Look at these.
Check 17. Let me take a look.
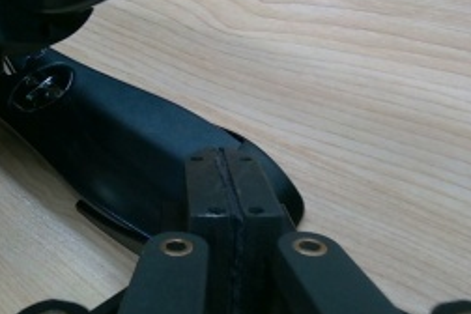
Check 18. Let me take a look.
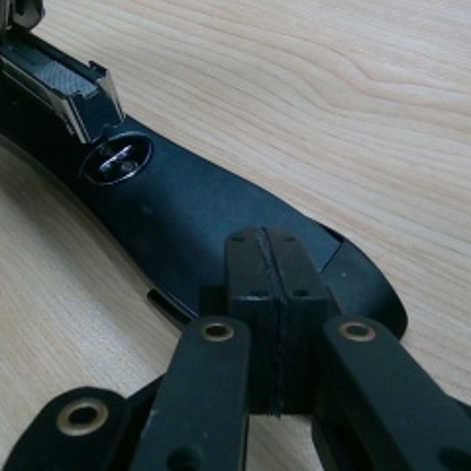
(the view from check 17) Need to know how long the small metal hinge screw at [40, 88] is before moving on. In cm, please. The maximum extent of the small metal hinge screw at [40, 88] is roughly 2.7cm.
